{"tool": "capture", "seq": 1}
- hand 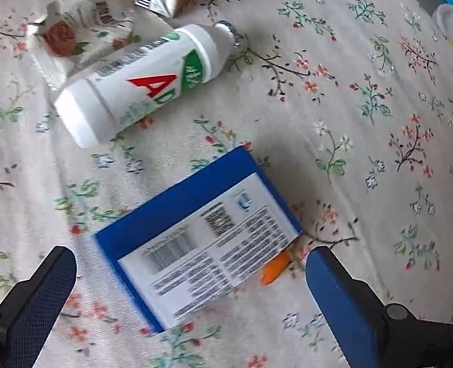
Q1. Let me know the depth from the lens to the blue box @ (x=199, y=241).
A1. About 139mm.

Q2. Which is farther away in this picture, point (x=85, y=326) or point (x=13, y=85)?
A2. Point (x=13, y=85).

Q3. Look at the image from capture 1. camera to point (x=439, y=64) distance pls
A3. About 244mm.

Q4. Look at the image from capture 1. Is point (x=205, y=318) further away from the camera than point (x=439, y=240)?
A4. No.

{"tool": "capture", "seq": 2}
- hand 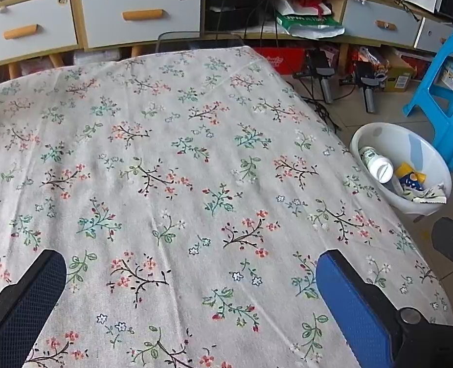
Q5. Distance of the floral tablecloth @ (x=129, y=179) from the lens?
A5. About 332mm.

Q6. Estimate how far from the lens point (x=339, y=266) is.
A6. About 97mm.

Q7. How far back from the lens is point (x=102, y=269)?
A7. About 254mm.

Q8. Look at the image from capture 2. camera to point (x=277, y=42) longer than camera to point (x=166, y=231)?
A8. Yes.

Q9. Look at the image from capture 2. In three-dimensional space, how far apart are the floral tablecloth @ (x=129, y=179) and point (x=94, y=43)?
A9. About 733mm.

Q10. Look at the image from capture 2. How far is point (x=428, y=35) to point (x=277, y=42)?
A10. About 838mm.

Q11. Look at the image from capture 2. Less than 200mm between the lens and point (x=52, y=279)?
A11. Yes.

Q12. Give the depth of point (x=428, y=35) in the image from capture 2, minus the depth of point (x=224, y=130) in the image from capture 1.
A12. 924mm.

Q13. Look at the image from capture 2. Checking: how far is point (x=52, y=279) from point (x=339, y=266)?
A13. About 99mm.

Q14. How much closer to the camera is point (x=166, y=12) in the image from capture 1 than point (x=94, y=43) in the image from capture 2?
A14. 630mm.

